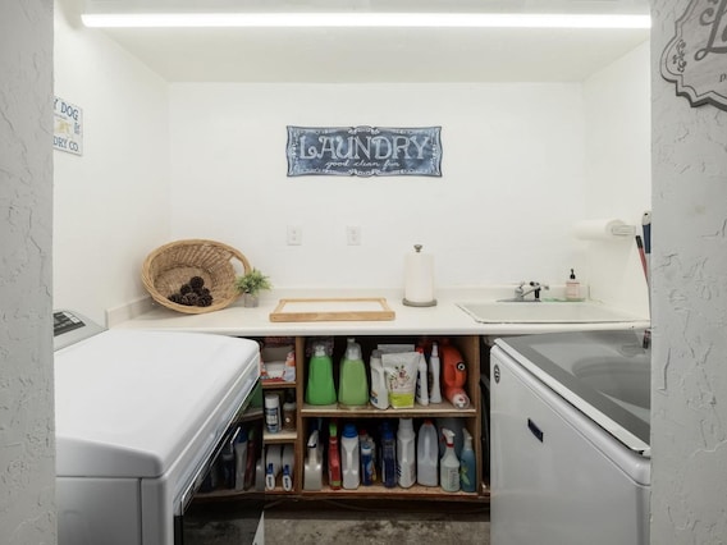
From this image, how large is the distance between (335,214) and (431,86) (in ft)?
2.75

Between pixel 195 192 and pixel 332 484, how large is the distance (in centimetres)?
156

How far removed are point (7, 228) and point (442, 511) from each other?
5.86 feet

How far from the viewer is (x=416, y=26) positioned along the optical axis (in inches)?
57.7

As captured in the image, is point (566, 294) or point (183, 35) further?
point (566, 294)

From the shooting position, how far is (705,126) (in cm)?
37

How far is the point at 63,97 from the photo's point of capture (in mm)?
1326

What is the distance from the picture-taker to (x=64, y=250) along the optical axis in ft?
4.33

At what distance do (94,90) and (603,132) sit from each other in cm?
225

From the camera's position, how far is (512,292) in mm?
2074

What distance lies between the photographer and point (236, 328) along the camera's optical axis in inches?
58.2

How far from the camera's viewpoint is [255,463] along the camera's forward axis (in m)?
1.00

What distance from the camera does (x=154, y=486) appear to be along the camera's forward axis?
53 centimetres

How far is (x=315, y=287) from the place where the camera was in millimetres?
2070

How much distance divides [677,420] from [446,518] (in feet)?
4.85

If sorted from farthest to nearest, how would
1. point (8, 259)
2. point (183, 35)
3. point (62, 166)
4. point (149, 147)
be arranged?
point (149, 147)
point (183, 35)
point (62, 166)
point (8, 259)

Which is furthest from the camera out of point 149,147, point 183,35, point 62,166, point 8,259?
point 149,147

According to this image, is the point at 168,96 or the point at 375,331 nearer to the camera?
the point at 375,331

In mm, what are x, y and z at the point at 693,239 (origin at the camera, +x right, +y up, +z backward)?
(316, 31, -381)

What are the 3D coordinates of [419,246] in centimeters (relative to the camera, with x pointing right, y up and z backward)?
(27, 13, -192)

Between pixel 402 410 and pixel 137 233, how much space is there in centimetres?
140

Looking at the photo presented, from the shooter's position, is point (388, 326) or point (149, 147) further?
point (149, 147)

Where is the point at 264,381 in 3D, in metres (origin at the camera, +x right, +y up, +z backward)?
(-0.39, -0.43, -1.54)
